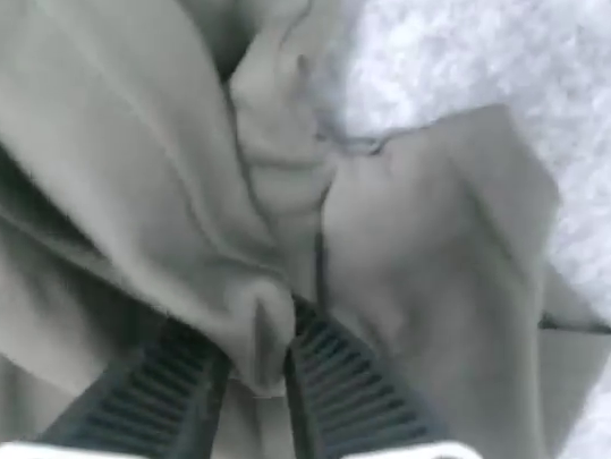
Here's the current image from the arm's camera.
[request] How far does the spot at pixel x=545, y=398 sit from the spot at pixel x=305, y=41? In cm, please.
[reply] 12.0 centimeters
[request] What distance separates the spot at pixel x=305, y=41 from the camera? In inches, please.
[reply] 4.5 inches
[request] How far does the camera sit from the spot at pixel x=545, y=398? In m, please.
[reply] 0.154 meters
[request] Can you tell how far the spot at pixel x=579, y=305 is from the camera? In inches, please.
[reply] 6.3 inches
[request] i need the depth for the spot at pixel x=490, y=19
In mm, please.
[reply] 131 millimeters
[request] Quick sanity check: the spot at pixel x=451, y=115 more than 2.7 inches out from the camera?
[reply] yes
